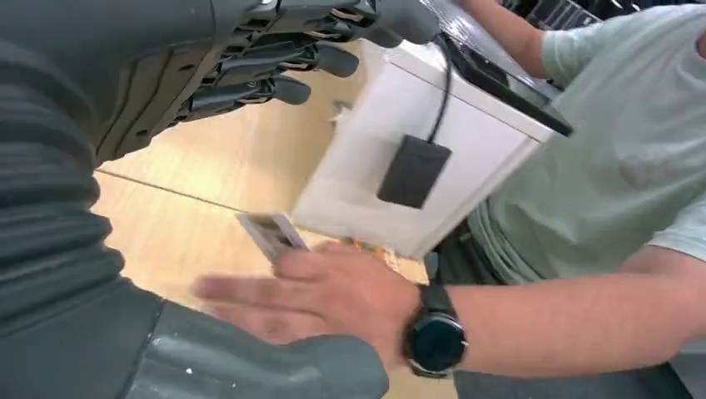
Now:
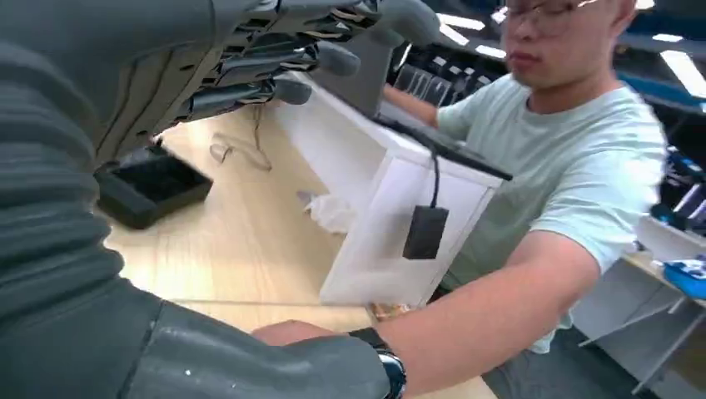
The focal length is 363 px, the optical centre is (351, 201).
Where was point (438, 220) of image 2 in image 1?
[432, 161]
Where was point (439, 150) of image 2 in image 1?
[462, 68]
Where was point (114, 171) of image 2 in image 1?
hidden
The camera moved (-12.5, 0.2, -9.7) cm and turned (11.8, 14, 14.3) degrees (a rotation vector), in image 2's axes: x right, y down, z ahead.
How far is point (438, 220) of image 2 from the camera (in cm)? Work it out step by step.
In image 1: (432, 161)
Lens distortion: small
Without the rotation = (432, 161) rotated by (-11.8, -14, -14.3) degrees = (340, 228)
Parallax in x = 340 - 438 = -98 px
Pixels from centre = 340 - 351 = -11 px
Depth = (focal length · move right - pixels from centre · move ahead) / parallax = (363 · (-12.5) - (-11) · (-9.7)) / (-98) = (-4537.5 - 106.7) / (-98) = -4644.2 / (-98) = 47.4 cm
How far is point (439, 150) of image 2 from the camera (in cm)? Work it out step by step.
In image 1: (462, 68)
Lens distortion: small
Without the rotation = (462, 68) rotated by (-11.8, -14, -14.3) degrees = (343, 140)
Parallax in x = 343 - 439 = -96 px
Pixels from centre = 343 - 351 = -8 px
Depth = (focal length · move right - pixels from centre · move ahead) / parallax = (363 · (-12.5) - (-8) · (-9.7)) / (-96) = (-4537.5 - 77.6) / (-96) = -4615.1 / (-96) = 48.1 cm
